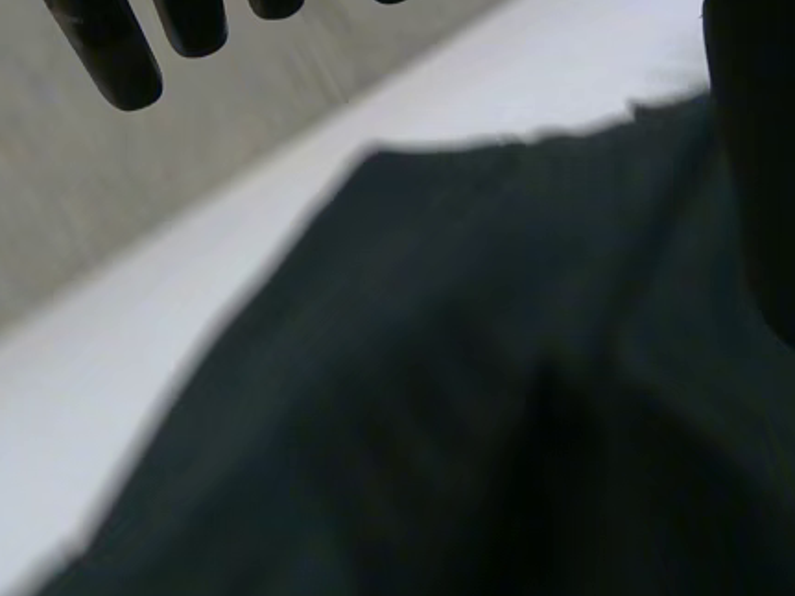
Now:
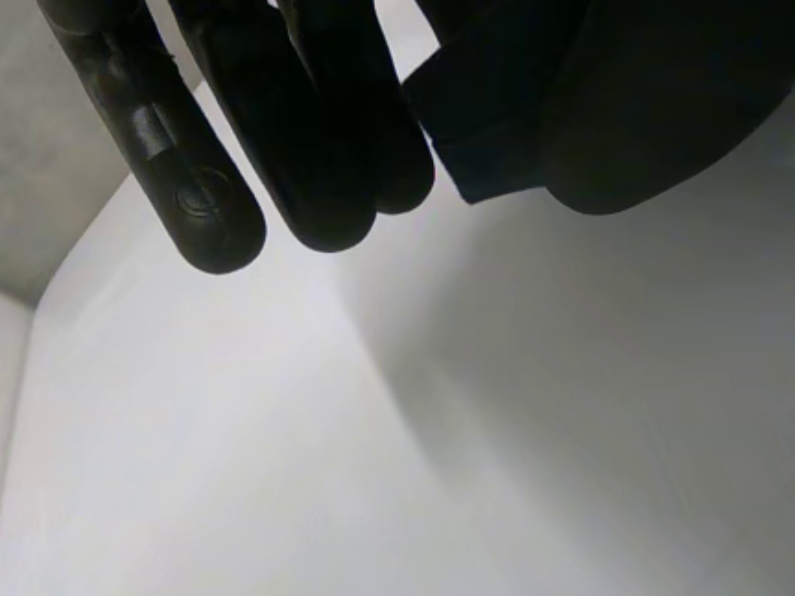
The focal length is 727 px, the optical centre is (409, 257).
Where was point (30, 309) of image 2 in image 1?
out of view
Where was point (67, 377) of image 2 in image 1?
out of view
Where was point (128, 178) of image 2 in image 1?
[5, 337]
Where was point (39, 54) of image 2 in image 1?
out of view
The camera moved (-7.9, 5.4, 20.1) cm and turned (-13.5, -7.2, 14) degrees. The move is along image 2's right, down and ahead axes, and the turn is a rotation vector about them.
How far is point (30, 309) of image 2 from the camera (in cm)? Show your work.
In image 1: out of view, so can't triangulate
Depth by eye ≈ 59.3 cm
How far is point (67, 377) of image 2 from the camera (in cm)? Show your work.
In image 1: out of view, so can't triangulate
Depth by eye ≈ 43.6 cm
